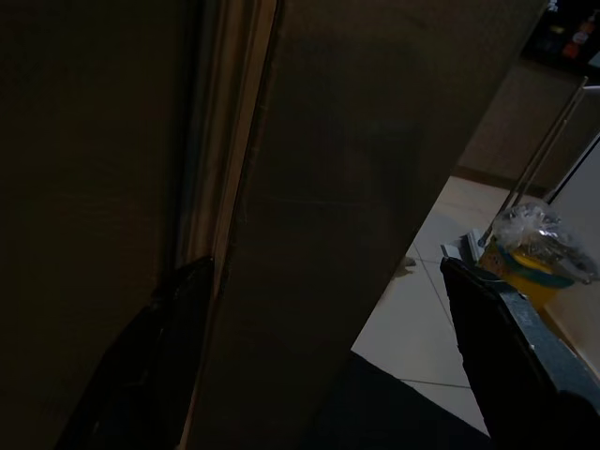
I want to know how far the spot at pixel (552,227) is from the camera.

About 109.2cm

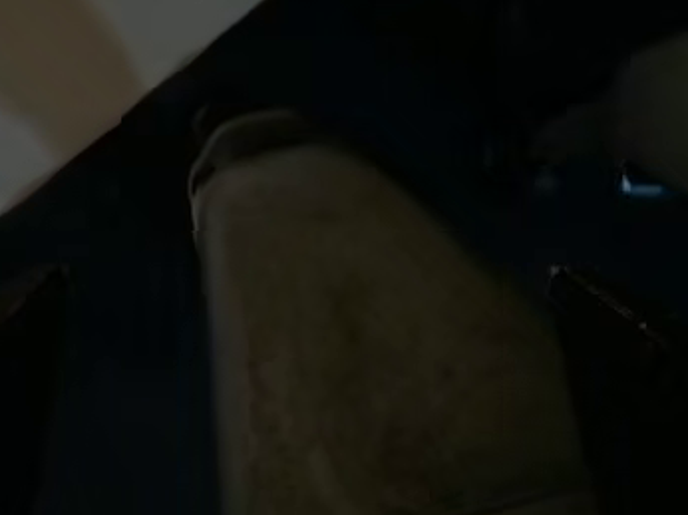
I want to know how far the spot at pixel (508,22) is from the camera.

About 62.5cm

